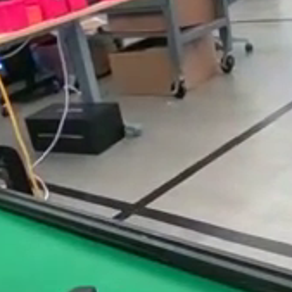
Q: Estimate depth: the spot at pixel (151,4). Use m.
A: ~3.65 m.
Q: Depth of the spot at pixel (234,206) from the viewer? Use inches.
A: ~91 in.
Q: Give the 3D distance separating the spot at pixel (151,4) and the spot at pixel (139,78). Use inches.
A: ~20 in.
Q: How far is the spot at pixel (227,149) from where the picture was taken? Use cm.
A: ~291 cm.
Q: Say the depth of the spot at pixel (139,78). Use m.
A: ~3.94 m.
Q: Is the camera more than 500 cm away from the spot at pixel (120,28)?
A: Nope.
